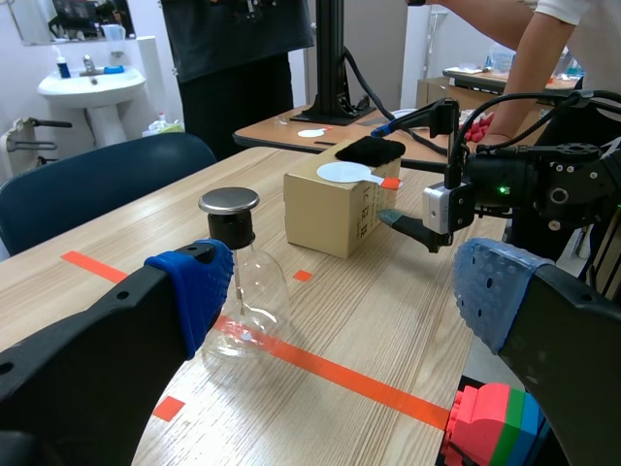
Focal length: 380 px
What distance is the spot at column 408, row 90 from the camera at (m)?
3.477 m
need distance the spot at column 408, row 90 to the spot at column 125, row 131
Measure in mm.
2420 mm
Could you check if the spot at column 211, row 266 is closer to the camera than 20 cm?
Yes
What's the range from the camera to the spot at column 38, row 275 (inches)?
19.4 in
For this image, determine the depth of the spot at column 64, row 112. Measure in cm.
239.3 cm
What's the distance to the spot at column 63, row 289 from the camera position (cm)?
46.6 cm
